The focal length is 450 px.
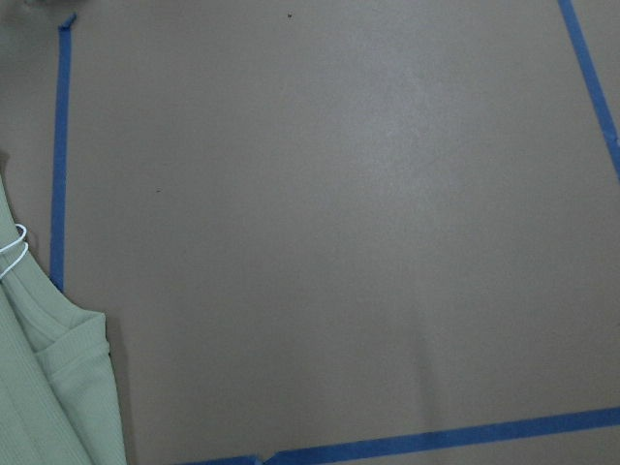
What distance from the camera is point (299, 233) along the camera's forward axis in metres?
0.309

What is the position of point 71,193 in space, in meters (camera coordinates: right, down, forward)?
(-0.176, -0.028, 0.329)

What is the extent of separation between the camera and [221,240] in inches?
12.24

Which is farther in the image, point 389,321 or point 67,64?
point 67,64

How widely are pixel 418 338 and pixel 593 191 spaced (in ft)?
0.521

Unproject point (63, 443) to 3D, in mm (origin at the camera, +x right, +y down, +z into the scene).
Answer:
(-153, 131, 276)

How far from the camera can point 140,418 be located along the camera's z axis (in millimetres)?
279

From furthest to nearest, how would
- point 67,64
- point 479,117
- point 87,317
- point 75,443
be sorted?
point 67,64 → point 479,117 → point 87,317 → point 75,443

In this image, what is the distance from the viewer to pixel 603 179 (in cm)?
30.8

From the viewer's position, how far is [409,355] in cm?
28.2

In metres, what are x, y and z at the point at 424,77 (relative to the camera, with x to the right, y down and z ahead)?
(0.086, -0.116, 0.338)

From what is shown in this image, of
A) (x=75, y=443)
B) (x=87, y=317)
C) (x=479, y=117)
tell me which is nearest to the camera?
(x=75, y=443)

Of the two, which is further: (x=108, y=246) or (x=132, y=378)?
(x=108, y=246)

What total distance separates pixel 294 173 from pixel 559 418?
22.9 cm

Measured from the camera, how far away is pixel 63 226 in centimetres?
32.2

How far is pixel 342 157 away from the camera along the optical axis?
323mm

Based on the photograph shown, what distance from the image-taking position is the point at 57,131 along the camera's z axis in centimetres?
34.4

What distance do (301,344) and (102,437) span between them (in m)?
0.135

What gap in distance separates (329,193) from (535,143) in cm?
15.0

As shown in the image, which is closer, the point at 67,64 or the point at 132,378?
the point at 132,378

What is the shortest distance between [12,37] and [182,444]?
35.4cm

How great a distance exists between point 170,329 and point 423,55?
0.895 feet

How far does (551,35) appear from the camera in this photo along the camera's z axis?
1.123ft
